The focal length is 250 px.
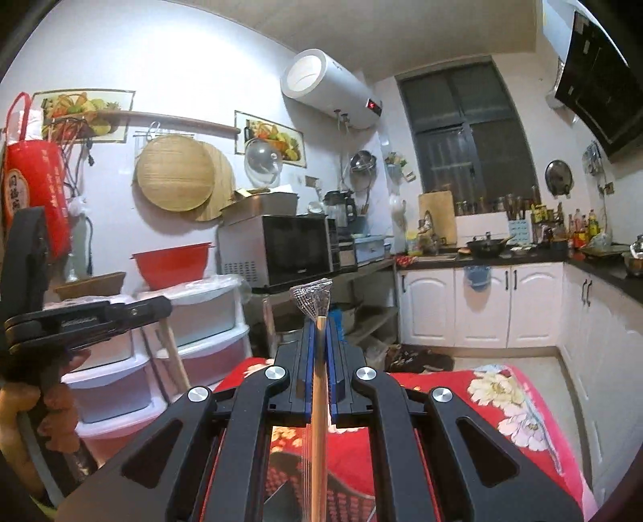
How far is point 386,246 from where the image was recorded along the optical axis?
176.8 centimetres

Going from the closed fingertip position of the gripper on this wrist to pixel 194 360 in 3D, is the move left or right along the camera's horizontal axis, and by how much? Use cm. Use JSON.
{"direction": "left", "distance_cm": 38.6}

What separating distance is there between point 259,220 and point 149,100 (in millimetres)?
850

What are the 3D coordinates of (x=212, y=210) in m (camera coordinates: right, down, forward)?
(-0.494, -0.247, 1.046)

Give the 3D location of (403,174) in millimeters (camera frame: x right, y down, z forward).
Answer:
(792, -844, 2137)

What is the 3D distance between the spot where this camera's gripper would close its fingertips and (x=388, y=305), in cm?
177.5

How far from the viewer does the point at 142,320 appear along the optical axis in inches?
5.94

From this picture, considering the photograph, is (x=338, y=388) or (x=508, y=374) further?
(x=508, y=374)

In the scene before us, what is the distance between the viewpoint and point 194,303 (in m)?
0.634

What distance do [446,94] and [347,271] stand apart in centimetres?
218.9

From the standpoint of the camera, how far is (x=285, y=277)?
0.931m

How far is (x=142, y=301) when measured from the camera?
0.156 m

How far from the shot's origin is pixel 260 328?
38.55 inches

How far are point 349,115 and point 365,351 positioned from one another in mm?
1728

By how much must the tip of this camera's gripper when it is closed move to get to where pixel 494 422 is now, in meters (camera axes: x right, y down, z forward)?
(0.328, 0.260, 0.172)

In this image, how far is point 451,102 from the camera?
71.81 inches

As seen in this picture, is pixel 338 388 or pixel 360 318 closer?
pixel 338 388

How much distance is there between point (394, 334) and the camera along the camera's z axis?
1.756 meters

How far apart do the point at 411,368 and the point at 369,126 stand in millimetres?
2001

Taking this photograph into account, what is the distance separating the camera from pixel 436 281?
1.572 m

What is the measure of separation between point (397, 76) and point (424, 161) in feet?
3.369

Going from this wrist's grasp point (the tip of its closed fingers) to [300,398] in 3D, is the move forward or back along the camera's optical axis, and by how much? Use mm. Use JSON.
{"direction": "back", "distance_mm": 61}

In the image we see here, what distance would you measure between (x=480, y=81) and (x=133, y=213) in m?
2.977

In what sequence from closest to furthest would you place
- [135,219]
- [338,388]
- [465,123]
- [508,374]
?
1. [338,388]
2. [508,374]
3. [135,219]
4. [465,123]

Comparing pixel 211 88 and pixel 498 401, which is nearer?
pixel 498 401

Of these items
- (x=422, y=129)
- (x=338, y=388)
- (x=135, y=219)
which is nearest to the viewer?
(x=338, y=388)

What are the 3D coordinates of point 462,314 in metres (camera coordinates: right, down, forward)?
(0.988, 0.349, 1.474)
